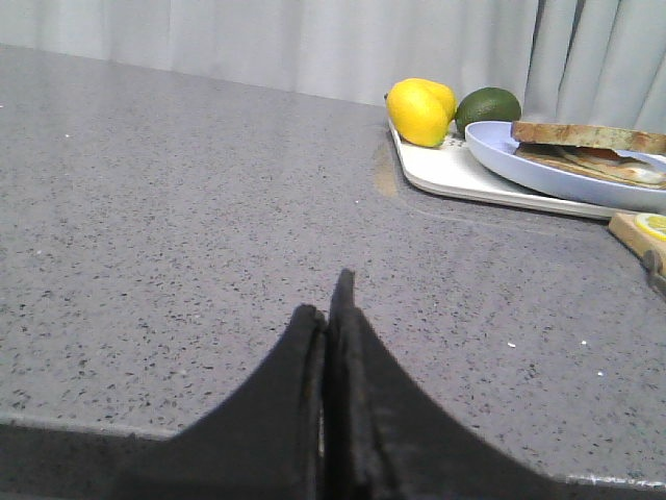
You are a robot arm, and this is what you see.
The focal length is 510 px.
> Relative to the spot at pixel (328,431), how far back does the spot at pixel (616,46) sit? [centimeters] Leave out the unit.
64.2
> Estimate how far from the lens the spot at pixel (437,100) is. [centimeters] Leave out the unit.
56.7
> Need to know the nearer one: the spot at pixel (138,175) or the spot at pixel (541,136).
spot at pixel (138,175)
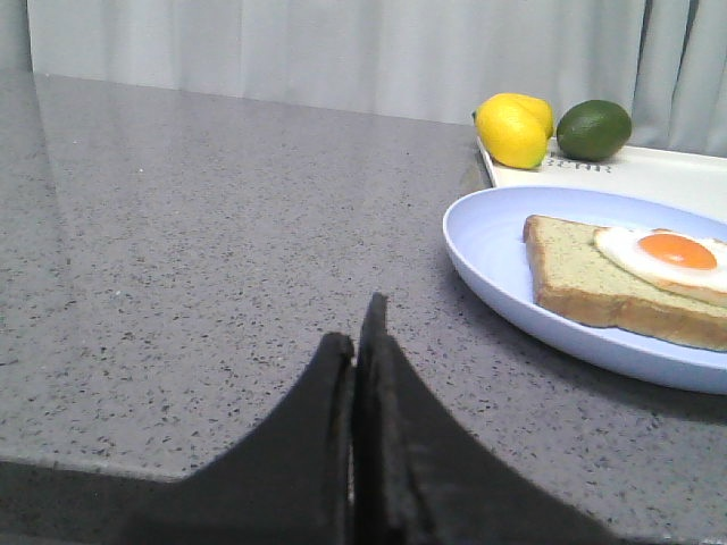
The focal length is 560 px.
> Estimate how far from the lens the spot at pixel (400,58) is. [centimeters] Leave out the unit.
73.1
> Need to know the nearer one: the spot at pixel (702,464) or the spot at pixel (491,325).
spot at pixel (702,464)
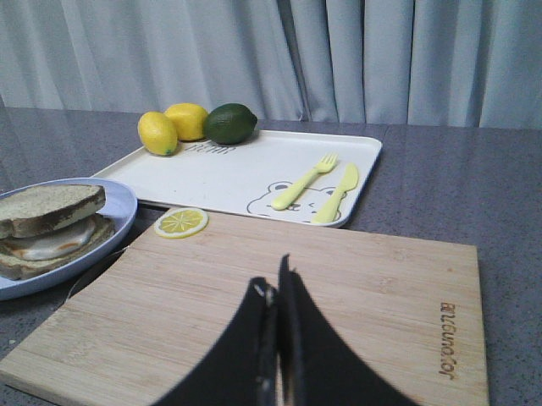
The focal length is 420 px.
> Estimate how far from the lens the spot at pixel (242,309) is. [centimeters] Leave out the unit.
9.3
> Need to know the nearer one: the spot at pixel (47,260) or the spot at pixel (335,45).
spot at pixel (47,260)
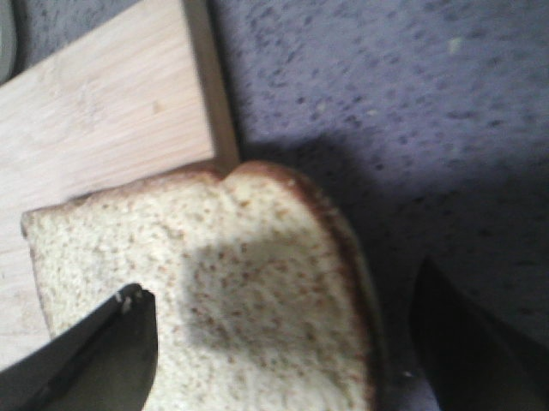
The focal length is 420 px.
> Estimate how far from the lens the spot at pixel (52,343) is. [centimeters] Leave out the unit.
8.4
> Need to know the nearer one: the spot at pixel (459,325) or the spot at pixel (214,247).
spot at pixel (459,325)
